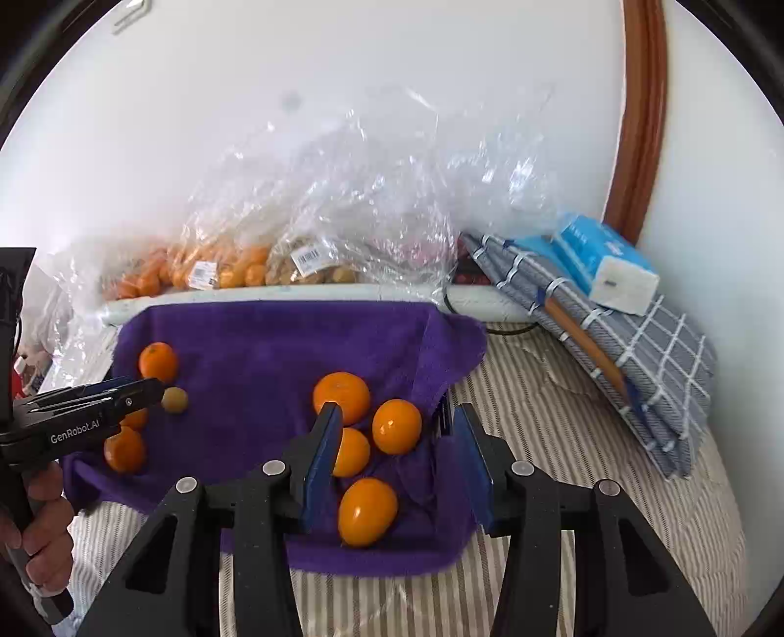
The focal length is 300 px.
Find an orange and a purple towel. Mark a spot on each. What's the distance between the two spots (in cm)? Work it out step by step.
Orange: at (341, 388), depth ≈ 20.2 cm
Purple towel: at (251, 361), depth ≈ 24.9 cm
Gap in the image plane ≈ 9.4 cm
Depth gap = 24.9 - 20.2 = 4.7 cm
Straight-line distance = √(gap in the image plane² + depth gap²) = √(9.4² + 4.7²) = 10.5 cm
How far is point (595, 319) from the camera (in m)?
0.205
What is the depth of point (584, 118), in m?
0.303
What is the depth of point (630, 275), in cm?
23.7
